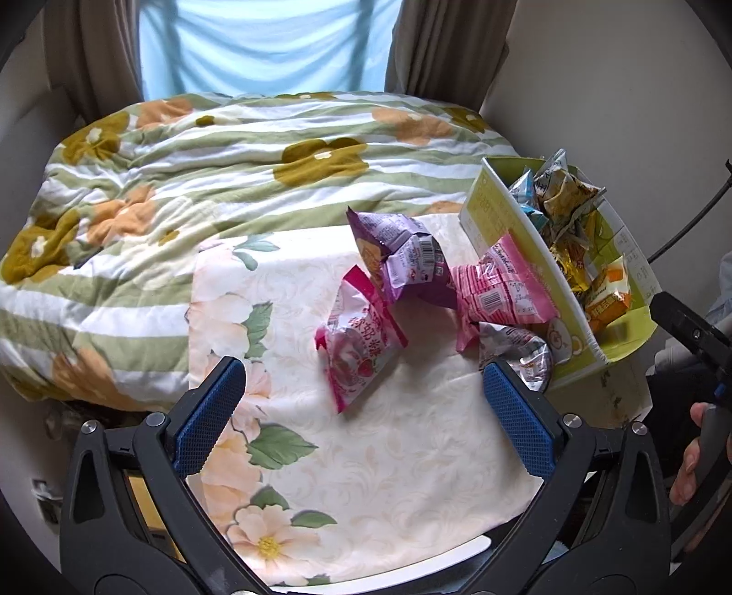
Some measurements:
**Question:** What's the distance to the surface at (604, 323) from the camera position? Round it. Say it as you would aloud.
**Answer:** twenty-nine centimetres

**Question:** Find the distance between the surface at (580, 150) and the camera. Round it. Say it as you would aloud.
**Answer:** seventy-three centimetres

**Question:** Compute the norm of the vector from the surface at (604, 323) to the surface at (580, 150). Round it. Say it as you would aloud.
**Answer:** eighty-four centimetres

